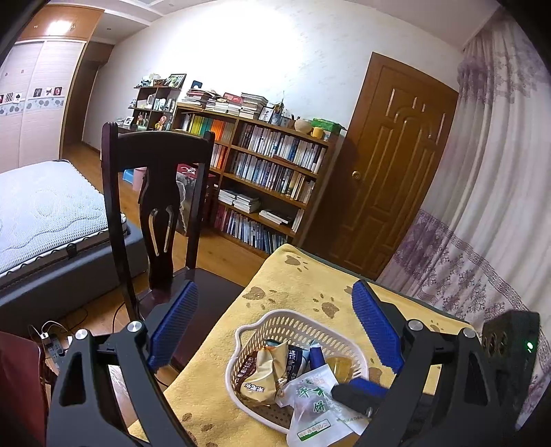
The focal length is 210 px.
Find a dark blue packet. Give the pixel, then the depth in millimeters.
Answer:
[316, 358], 226 millimeters

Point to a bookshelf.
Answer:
(269,172)

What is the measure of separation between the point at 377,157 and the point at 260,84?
125.1 centimetres

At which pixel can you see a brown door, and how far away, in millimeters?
[389,165], 1509 millimeters

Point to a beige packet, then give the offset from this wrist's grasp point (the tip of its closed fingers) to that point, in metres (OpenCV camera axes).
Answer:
(265, 371), offset (-0.008, 0.120, 0.055)

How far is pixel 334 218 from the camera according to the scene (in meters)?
1.798

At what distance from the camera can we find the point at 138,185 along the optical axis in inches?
84.44

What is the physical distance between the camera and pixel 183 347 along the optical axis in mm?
500

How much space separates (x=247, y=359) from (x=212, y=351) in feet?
0.198

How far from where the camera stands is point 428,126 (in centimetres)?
127.6

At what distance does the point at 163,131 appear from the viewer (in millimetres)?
492

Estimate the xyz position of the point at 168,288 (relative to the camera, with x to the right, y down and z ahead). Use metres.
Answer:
(-0.381, 0.229, 0.680)

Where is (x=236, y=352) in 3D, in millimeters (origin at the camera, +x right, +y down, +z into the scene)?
(-38, 131, 188)

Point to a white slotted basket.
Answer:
[348,339]

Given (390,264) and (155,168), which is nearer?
(155,168)

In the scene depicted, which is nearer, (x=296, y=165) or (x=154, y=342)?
(x=154, y=342)

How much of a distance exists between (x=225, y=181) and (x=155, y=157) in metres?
1.406

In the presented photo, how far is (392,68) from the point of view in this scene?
1233 mm

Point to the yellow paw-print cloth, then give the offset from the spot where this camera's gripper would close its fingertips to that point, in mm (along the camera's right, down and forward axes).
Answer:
(293,275), offset (43, 75, 326)

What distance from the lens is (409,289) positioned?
1282mm

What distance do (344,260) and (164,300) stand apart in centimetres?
160.1

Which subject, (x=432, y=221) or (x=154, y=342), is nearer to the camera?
(x=154, y=342)

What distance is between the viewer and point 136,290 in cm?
106.1
